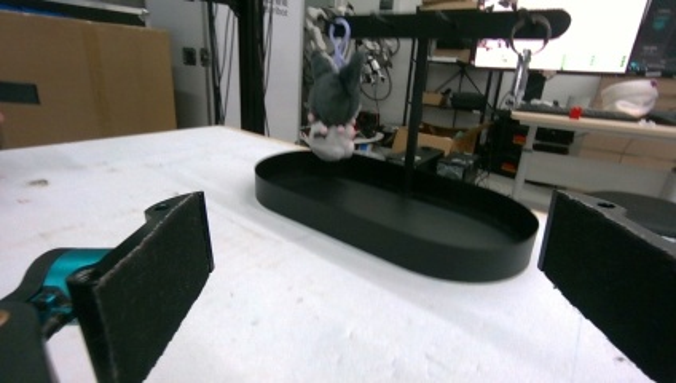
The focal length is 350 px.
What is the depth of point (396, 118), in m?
3.267
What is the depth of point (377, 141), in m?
3.013
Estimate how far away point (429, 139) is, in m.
2.458
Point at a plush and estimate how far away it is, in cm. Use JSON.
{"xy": [334, 102], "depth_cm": 38.5}
